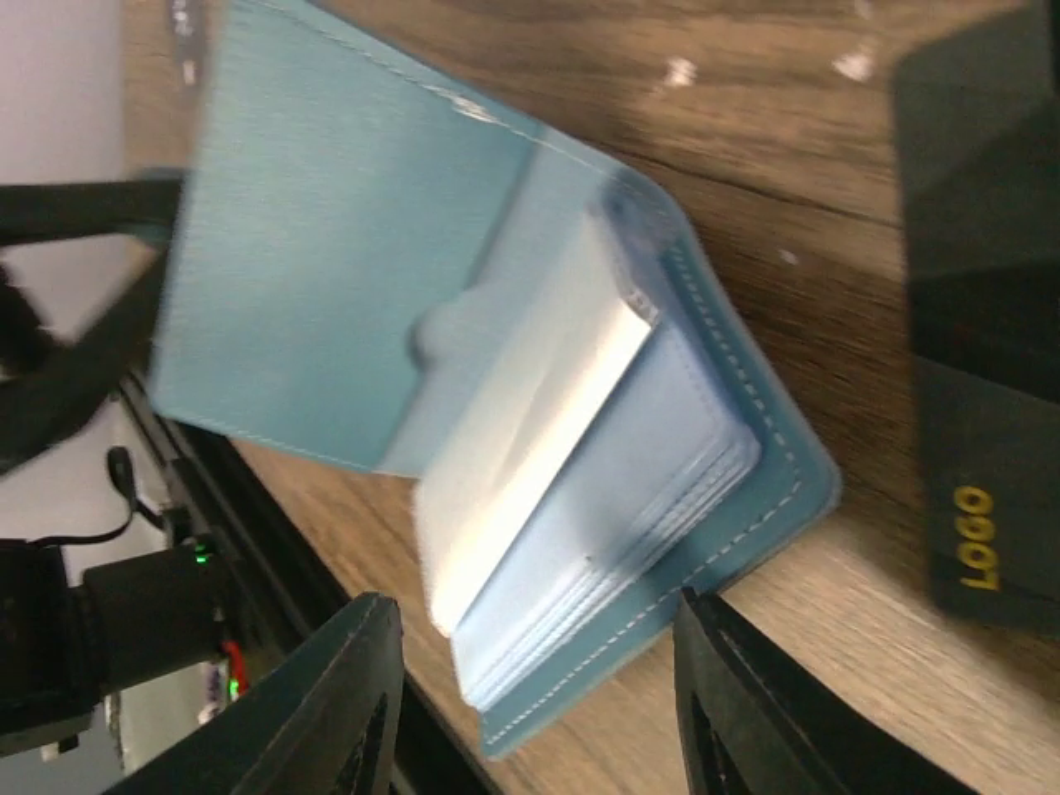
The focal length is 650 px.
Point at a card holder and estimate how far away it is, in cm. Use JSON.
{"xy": [370, 207], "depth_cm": 12.3}
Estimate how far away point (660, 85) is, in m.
0.126
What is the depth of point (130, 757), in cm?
68.9
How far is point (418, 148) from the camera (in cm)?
11.8
